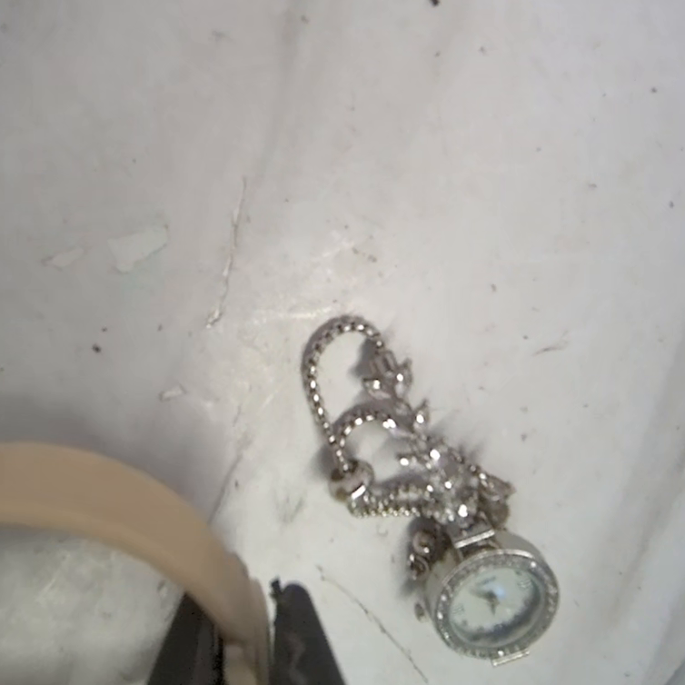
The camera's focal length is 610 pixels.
Operator: What's the grasp width for the pale round dial? (Unit: cm) Number only.
Robot: 2.0
Operator: Depth to the pale round dial, please. (Unit: cm) Number only.
Robot: 12.7
